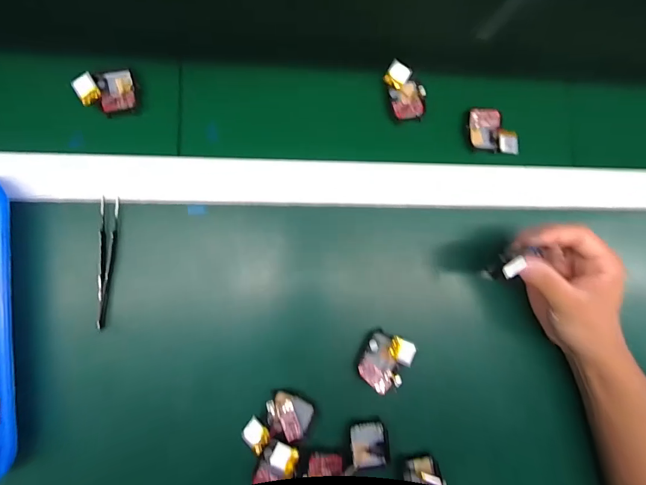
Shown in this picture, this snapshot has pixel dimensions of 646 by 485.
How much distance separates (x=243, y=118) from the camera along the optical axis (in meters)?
0.59

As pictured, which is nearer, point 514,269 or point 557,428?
point 514,269

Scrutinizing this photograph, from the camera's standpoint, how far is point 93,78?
31.5cm

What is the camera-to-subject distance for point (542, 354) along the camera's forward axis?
34.5 cm

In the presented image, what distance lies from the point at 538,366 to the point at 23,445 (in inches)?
18.13

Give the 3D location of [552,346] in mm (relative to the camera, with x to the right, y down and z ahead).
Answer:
(225, 102, 342)

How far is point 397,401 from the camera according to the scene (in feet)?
1.14

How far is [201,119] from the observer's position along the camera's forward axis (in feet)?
1.81

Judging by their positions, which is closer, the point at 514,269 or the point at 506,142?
the point at 514,269

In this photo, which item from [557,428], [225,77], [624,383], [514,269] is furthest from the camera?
[225,77]

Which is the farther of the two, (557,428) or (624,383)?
(557,428)

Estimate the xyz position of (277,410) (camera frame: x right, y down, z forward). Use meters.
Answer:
(-0.041, 0.150, 0.315)

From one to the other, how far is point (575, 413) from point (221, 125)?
598 mm

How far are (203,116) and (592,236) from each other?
52.8 centimetres

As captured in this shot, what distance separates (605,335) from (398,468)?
0.706 feet

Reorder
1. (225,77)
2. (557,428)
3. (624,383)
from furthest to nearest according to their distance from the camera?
(225,77), (557,428), (624,383)

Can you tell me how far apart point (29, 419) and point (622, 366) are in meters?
0.50

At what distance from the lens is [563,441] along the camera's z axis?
342mm

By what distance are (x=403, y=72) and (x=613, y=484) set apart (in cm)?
43.5

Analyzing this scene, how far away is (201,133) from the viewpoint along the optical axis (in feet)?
1.83

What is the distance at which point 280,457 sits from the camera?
1.025 feet

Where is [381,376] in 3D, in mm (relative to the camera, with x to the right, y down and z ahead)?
(53, 123, 322)

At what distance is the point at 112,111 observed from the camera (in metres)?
0.32
